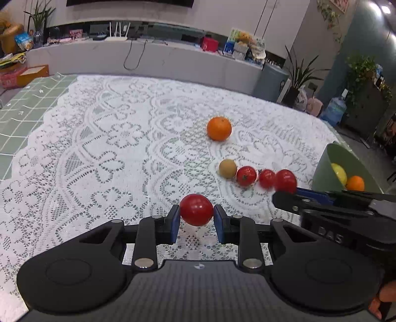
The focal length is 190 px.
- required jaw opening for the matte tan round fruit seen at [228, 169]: 0.026m.
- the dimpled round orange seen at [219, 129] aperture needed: 0.045m.
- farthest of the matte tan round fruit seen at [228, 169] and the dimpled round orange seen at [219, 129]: The dimpled round orange.
